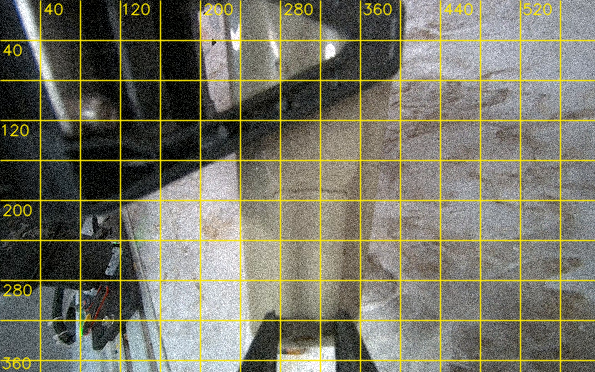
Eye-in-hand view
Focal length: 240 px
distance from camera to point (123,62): 50 mm.
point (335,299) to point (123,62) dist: 87 mm.
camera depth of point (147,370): 243 mm.
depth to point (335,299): 87 mm.
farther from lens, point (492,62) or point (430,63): Point (430,63).
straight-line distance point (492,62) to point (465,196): 114 mm.
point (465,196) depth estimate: 161 mm.
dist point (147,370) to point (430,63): 389 mm.
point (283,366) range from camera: 177 mm.
